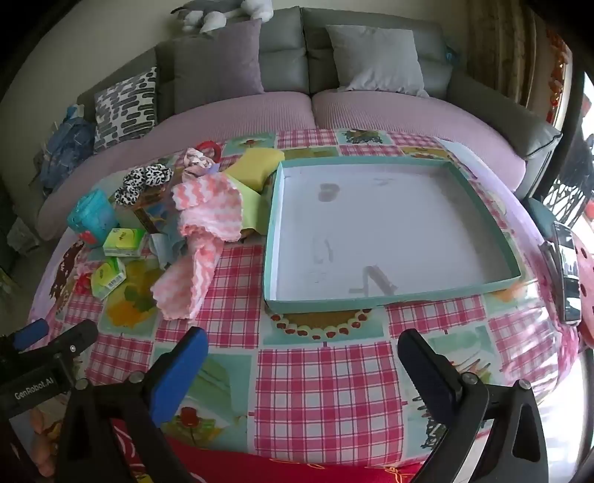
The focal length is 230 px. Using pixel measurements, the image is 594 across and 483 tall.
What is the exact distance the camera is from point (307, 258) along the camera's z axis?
0.250m

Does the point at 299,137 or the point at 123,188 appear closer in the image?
the point at 123,188

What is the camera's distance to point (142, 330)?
0.694ft

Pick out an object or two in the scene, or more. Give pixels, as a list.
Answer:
- teal tray [276,222]

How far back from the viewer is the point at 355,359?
0.183 metres

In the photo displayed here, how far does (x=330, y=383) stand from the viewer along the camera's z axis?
0.171 meters

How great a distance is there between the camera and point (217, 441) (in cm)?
14.1

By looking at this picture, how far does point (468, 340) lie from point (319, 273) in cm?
17.7

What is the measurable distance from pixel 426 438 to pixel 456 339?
0.101 meters

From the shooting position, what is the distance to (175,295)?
214mm

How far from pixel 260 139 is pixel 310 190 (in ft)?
0.776

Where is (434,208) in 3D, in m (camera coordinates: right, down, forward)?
(0.188, -0.075, 0.276)

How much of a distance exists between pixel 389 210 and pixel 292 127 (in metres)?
0.391

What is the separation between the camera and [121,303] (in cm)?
23.4

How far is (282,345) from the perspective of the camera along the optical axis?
19.9 cm

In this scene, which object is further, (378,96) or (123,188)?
(378,96)

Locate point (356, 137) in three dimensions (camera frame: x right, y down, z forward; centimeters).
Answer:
(11.8, -26.4, 42.3)

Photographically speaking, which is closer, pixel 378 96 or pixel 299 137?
pixel 299 137
